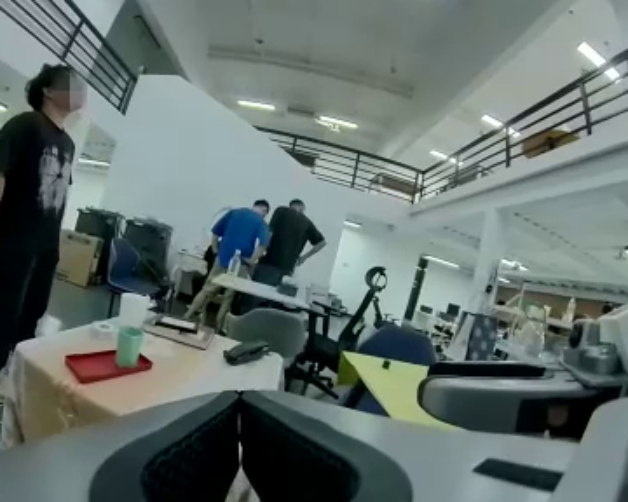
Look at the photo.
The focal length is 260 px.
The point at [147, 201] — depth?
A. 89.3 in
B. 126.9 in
B
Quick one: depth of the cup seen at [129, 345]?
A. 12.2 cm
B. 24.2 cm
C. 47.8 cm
C
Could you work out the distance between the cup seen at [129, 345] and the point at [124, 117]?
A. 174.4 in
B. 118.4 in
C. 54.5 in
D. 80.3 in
A
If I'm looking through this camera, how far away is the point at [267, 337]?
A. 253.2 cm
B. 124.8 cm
B
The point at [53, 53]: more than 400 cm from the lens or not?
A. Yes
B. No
B
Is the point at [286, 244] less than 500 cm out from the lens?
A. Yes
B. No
A
